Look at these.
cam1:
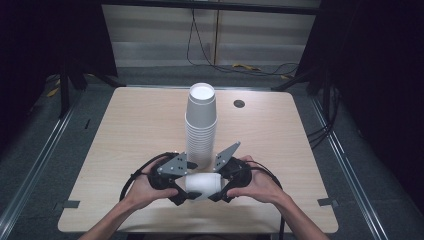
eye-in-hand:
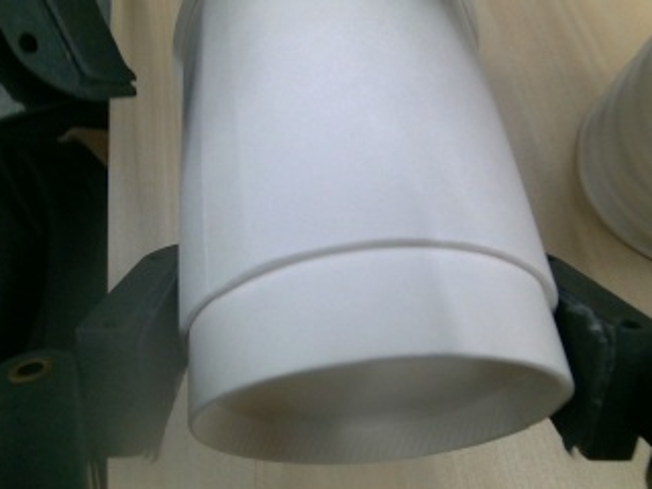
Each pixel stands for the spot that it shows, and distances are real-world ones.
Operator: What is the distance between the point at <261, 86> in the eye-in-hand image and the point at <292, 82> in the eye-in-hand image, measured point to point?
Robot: approximately 0.5 centimeters
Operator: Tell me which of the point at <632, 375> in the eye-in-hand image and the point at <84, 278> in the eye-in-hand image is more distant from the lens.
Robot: the point at <84, 278> in the eye-in-hand image
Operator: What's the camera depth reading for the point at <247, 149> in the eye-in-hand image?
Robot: approximately 6.3 centimeters
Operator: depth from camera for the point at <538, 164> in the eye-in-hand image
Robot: approximately 18.4 centimeters
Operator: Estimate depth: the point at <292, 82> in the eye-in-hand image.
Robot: approximately 6.4 centimeters
